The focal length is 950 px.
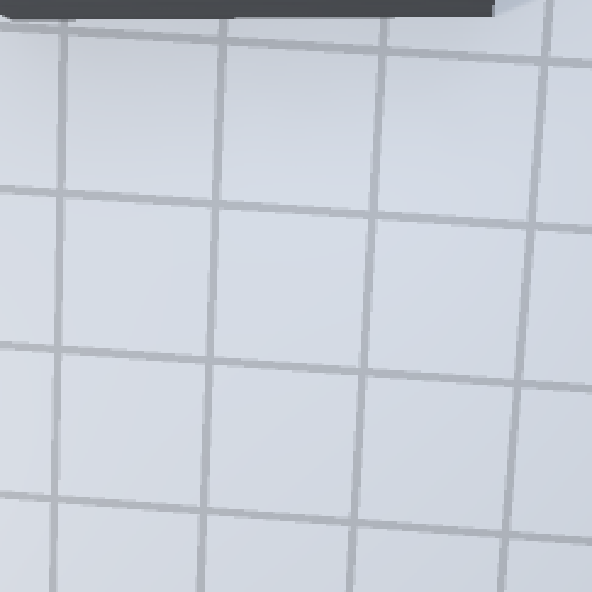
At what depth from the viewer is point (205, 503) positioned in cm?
23.3

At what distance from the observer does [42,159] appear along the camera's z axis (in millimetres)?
237

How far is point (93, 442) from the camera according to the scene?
237 mm

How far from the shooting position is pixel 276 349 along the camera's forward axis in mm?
229

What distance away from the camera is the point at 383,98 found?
0.731ft

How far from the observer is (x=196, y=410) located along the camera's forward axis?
0.233m
